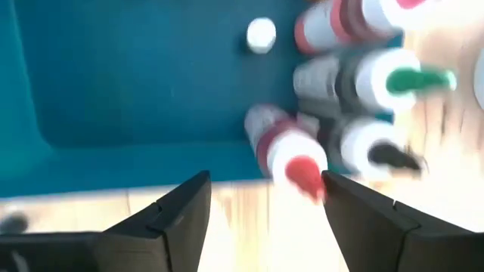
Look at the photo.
The axial distance from the jaws to the red-capped bottle at (291, 158) is 0.5 in.
To center on the red-capped bottle at (291, 158), the arm must translate right.
